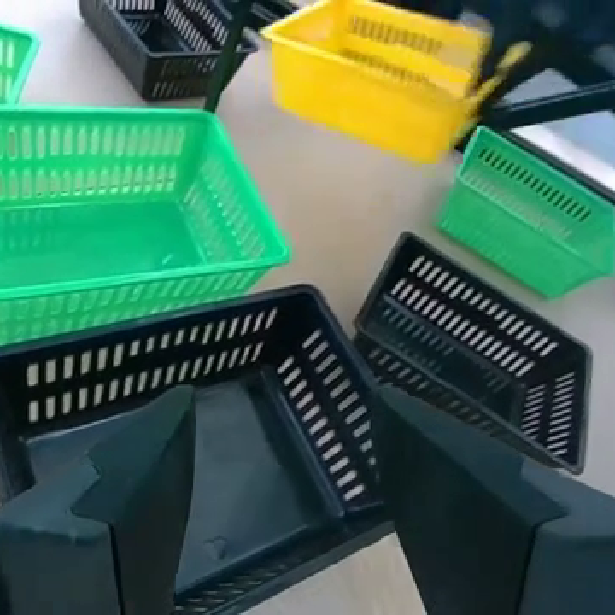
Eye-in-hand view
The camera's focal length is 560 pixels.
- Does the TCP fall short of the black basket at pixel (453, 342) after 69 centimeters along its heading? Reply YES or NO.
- NO.
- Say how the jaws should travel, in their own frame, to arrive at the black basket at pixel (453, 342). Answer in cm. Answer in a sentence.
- In the end effector's own frame, reaching the black basket at pixel (453, 342) takes a move of 15.3 centimeters to the right, 10.7 centimeters down and 28.7 centimeters forward.
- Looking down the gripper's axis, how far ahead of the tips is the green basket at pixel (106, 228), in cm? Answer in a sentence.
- Measured along the approach axis, the fingertips are short of the green basket at pixel (106, 228) by 22.7 centimeters.
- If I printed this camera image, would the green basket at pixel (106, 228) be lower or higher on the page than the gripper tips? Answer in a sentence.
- The green basket at pixel (106, 228) is higher in the camera image.
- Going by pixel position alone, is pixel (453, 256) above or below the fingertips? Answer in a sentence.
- In the 2D image, pixel (453, 256) is above the fingertips.
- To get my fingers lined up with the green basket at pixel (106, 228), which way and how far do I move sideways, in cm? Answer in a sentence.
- To be in line with the green basket at pixel (106, 228), the fingertips should slide 8.7 centimeters to the left.
